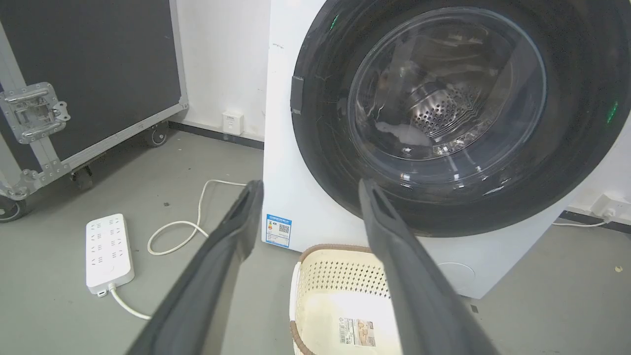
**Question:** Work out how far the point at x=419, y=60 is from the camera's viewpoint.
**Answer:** 0.393 m

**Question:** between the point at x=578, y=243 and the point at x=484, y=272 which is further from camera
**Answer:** the point at x=578, y=243

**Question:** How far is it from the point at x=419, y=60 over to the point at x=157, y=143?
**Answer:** 1.140 m

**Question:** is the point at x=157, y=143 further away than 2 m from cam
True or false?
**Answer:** false

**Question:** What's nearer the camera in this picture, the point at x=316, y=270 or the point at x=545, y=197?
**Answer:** the point at x=545, y=197

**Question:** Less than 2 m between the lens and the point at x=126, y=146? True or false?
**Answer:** true

